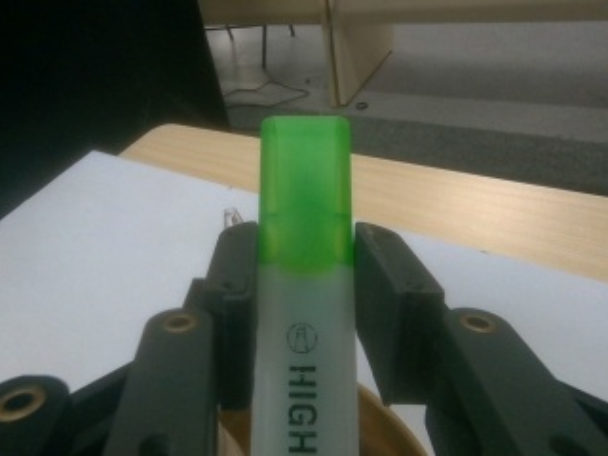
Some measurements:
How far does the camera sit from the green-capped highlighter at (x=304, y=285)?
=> About 8.1 centimeters.
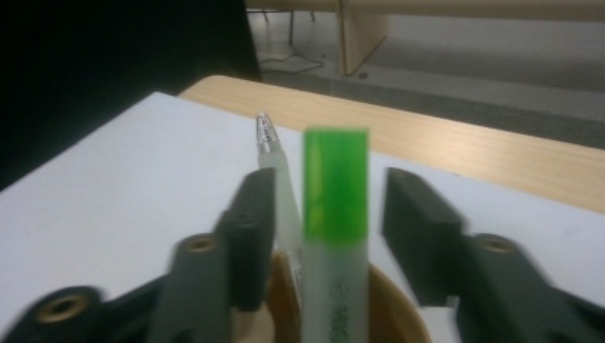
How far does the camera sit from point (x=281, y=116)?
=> About 37.8 centimeters.
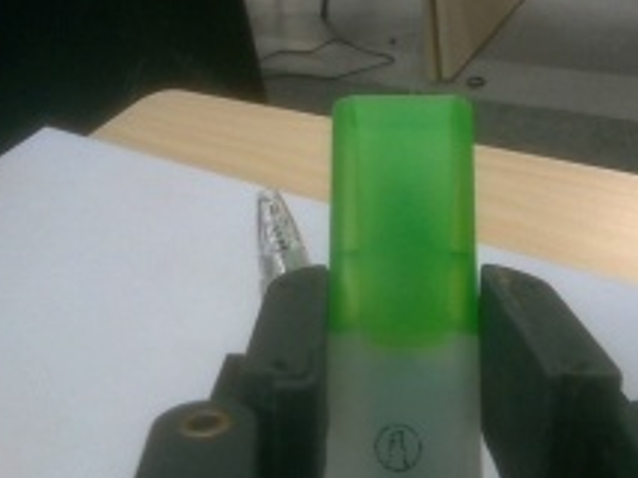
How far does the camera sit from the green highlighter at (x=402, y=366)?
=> About 8.0 centimeters.
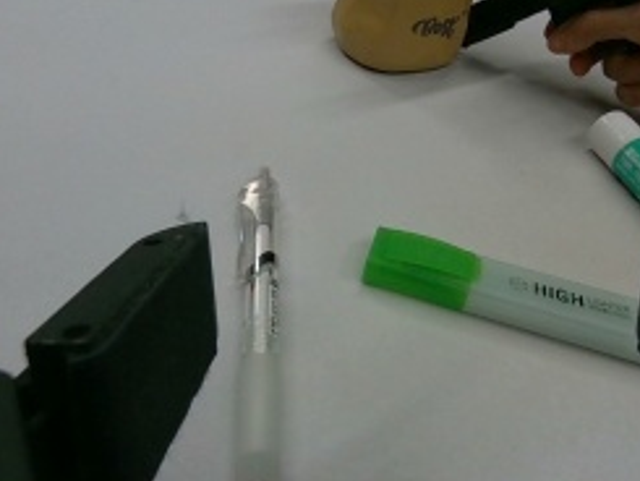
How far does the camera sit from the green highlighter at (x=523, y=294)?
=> About 20.0 centimeters.
